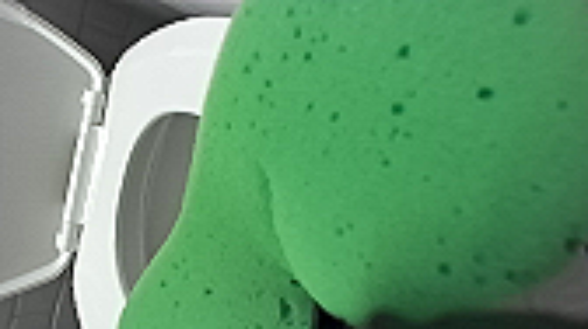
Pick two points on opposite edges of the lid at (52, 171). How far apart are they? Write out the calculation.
True span ≈ 30.3 cm
Endpoints: (52, 29), (52, 278)
Span in pixels = 278 - 29 = 249 px
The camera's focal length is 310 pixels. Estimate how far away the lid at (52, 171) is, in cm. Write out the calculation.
Depth = focal length · true span / span in pixels = 310 · 30.3 / 249 = 37.7 cm
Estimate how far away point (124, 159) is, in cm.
35.0
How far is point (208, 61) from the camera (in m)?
0.28
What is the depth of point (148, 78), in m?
0.32
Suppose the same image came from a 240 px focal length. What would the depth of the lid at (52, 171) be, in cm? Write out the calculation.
Depth = focal length · true span / span in pixels = 240 · 30.3 / 249 = 29.2 cm
